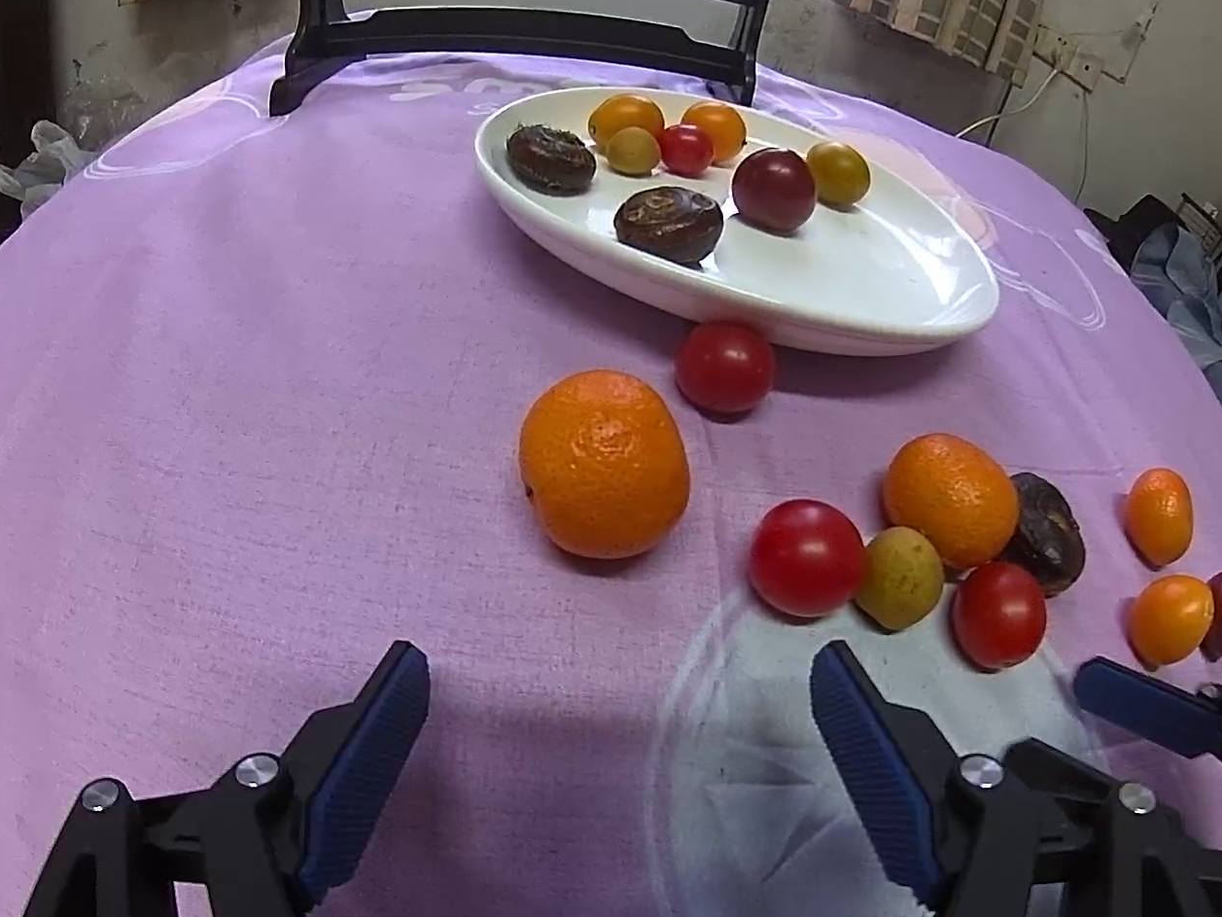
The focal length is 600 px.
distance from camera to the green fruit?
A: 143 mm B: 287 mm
A: 143 mm
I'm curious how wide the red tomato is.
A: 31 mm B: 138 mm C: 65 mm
A: 31 mm
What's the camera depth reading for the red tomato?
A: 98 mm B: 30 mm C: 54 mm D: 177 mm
D: 177 mm
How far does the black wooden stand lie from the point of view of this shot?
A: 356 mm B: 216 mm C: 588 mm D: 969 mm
A: 356 mm
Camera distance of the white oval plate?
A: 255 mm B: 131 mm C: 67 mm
A: 255 mm
